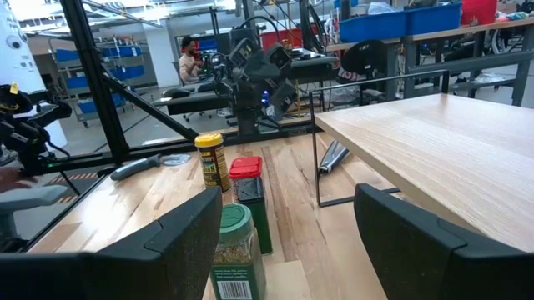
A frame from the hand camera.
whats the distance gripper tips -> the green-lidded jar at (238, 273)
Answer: 6.3 in
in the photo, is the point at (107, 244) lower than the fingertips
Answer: yes
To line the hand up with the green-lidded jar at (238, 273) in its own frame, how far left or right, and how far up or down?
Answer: 1.3 in to the left, 5.0 in down
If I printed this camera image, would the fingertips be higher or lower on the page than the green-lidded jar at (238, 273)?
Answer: higher
